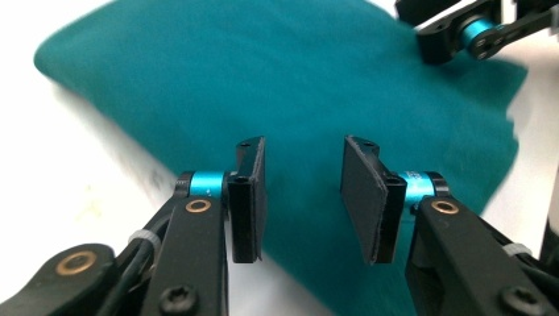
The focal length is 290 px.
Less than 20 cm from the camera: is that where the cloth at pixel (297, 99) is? yes
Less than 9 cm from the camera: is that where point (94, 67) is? no
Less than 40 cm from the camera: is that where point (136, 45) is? yes
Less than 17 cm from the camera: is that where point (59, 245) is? yes
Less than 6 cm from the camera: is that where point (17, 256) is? no
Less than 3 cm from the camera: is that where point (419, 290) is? no
